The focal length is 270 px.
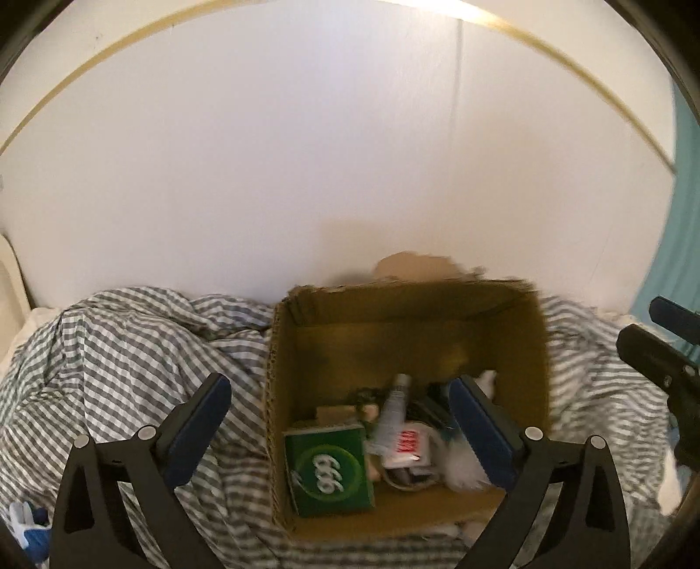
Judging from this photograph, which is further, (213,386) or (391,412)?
(391,412)

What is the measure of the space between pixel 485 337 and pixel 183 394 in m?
0.386

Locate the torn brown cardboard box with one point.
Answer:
[543,350]

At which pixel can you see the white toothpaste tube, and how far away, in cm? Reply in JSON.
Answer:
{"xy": [394, 412], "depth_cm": 25.3}

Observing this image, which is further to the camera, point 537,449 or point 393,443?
point 393,443

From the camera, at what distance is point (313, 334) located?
315mm

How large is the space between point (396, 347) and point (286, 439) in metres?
0.172

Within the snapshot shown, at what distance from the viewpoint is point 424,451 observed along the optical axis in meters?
0.230

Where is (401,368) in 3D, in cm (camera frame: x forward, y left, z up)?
(31.1, -6.8, -9.3)

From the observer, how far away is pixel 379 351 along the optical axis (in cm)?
31.6

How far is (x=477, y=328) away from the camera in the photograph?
32.6 centimetres

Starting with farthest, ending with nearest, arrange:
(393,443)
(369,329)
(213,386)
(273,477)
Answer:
(369,329), (393,443), (273,477), (213,386)

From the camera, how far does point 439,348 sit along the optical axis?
0.320 meters

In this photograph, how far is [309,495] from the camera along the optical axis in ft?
0.611

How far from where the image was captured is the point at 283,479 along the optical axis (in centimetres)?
17.9

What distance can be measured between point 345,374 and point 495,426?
24.8cm

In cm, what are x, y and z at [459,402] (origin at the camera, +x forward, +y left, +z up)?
(9.5, -4.5, -4.4)

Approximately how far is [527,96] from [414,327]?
31.8cm

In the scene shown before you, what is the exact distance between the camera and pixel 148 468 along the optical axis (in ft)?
0.140
